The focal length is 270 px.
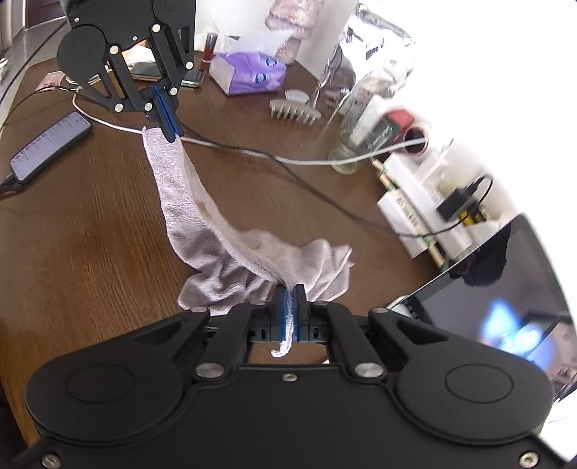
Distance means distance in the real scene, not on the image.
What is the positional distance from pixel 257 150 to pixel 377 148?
21.6cm

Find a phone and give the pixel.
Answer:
(48, 144)

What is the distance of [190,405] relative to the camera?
0.044 meters

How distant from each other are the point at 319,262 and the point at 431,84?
0.457 m

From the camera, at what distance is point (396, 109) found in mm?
491

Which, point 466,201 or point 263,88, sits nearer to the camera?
point 466,201

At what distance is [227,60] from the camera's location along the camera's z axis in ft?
1.473

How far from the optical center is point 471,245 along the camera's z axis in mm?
413

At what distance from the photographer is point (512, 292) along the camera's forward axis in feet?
0.836

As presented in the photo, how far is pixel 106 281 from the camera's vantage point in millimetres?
244

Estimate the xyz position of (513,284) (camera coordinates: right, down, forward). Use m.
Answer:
(0.293, 0.069, 0.254)

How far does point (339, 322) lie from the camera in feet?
0.268

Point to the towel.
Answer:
(202,220)

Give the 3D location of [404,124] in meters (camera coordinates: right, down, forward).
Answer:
(0.231, -0.212, 0.471)

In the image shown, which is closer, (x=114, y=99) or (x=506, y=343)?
(x=114, y=99)

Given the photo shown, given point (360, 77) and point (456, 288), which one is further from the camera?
point (360, 77)

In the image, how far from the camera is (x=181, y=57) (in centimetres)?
19.6

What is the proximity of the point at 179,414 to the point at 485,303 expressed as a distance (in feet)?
1.256

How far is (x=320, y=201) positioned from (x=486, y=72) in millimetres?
431
